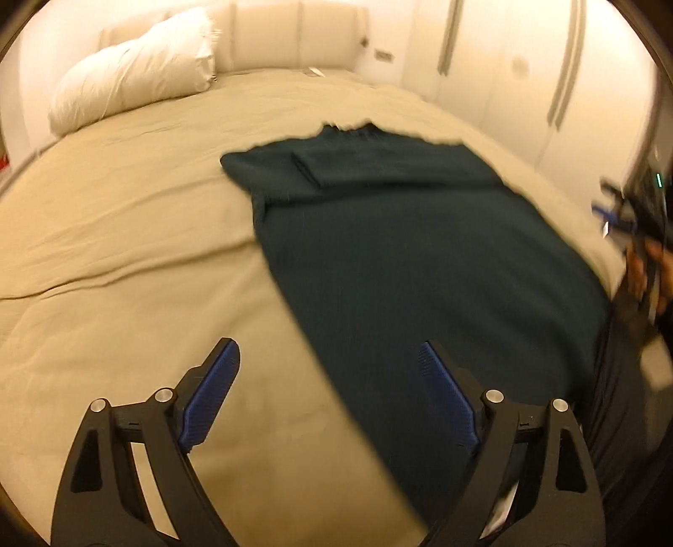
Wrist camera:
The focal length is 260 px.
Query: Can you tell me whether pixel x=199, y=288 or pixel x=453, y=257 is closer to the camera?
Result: pixel x=199, y=288
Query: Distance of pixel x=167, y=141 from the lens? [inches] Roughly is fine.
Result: 17
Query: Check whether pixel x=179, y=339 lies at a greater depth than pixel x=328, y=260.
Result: Nope
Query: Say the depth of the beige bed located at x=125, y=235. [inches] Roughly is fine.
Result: 9
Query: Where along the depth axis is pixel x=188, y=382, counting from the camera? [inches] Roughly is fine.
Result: 3
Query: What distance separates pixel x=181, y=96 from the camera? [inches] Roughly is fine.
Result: 32
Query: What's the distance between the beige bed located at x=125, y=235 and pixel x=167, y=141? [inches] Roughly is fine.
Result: 13
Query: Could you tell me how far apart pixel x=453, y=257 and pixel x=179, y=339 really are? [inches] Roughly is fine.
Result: 10
